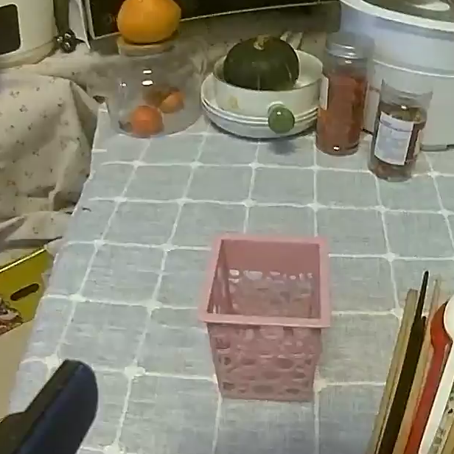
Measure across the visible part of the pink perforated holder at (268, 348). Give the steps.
Actual size ≈ 11.6 cm
Edge pixels: (262, 399), (267, 237)
Apparent size = √((267 - 262)² + (399 - 237)²) = 162 px
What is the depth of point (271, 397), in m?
0.32
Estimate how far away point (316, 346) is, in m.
0.27
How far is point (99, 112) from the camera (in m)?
0.65
